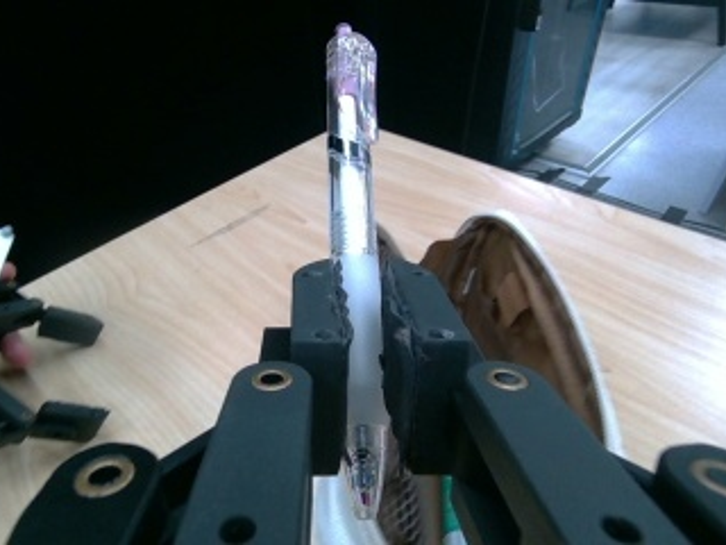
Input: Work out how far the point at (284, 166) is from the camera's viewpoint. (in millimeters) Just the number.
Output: 550
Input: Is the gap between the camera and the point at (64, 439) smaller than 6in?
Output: no
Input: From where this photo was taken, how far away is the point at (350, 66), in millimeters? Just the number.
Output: 149
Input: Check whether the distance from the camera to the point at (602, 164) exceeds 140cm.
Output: yes
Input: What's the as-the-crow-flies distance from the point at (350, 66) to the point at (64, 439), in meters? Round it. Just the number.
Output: 0.27
